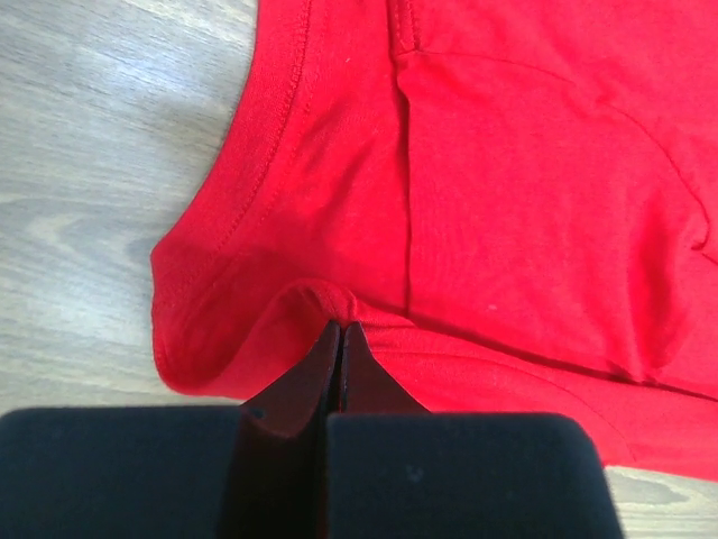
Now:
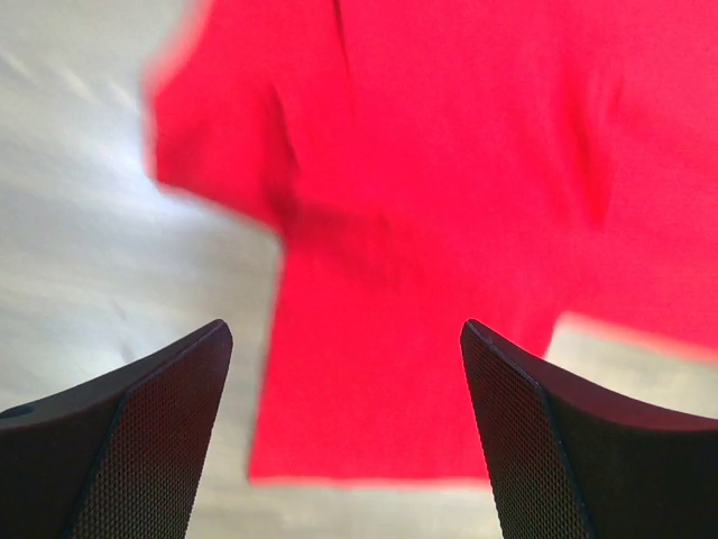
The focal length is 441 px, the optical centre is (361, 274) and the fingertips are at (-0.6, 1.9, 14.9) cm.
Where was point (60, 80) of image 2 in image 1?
[46, 250]
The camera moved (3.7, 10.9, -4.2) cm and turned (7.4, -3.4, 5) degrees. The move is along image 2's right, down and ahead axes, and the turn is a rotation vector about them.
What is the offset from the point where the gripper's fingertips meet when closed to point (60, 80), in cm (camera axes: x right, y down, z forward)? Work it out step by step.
Same point in image 1: (46, 250)
Lens distortion: small
Without the rotation = (46, 250) rotated by (-7.4, 3.4, -5) degrees = (84, 332)
Shift in y = 332 − 80 = 252 px
Pixels from centre = 332 − 274 = 58 px
Depth = (focal length × move down − pixels from centre × move ahead) ÷ shift = (441 × 10.9 − 58 × (-4.2)) ÷ 252 = (4806.9 − (-243.6)) ÷ 252 = 5050.5 ÷ 252 = 20.0 cm
Right of the camera ≈ -13.9 cm
Down from the camera ≈ -9.0 cm
From the fingertips = (right, down, depth) − fingertips = (-13.9, -9.0, 20.0) − (-0.6, 1.9, 14.9) = (-13.3, -10.9, 5.1) cm
Would closing now pinch that exact spot? no
